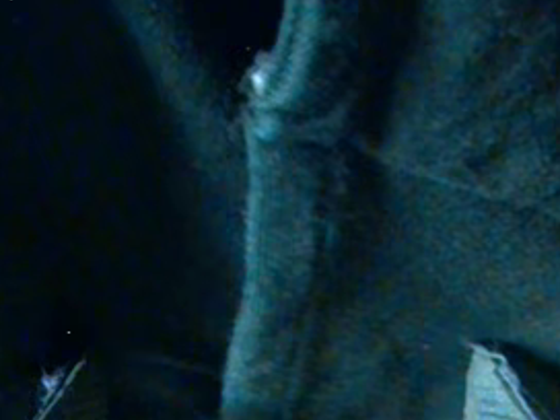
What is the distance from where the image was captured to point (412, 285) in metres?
0.094

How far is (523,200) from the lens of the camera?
84 mm

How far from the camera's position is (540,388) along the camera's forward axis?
0.260 feet

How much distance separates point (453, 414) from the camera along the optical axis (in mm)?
109
